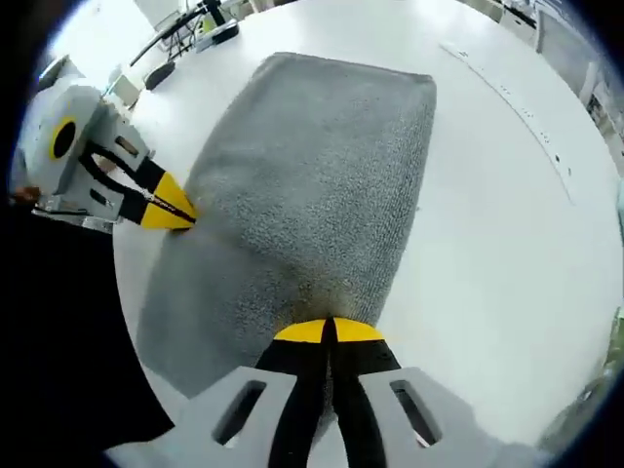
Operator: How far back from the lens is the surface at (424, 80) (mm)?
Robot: approx. 154mm
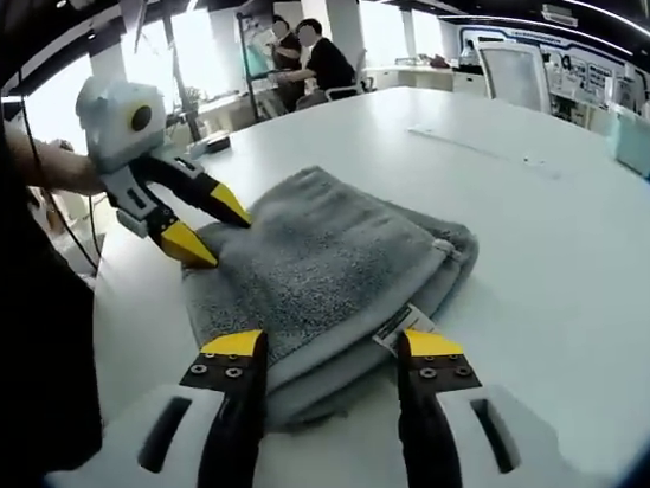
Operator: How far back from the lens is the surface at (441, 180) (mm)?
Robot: approx. 268mm
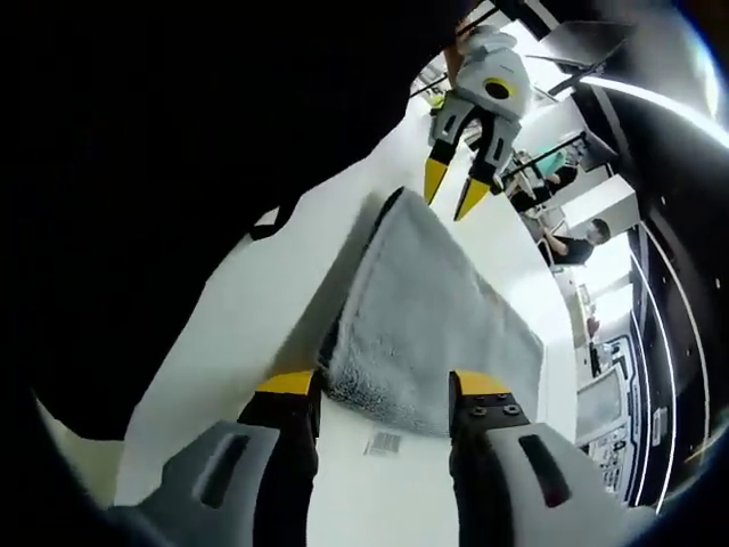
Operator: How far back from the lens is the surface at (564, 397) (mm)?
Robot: approx. 495mm
